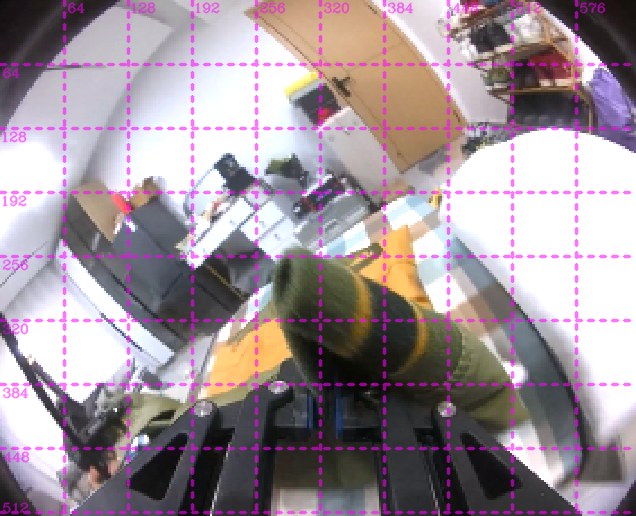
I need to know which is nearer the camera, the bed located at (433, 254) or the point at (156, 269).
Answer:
the bed located at (433, 254)
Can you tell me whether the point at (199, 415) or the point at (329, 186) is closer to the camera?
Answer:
the point at (199, 415)
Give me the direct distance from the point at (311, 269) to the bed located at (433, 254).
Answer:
347 mm
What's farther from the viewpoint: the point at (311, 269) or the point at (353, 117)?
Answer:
the point at (353, 117)
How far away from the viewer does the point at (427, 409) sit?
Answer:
67 mm
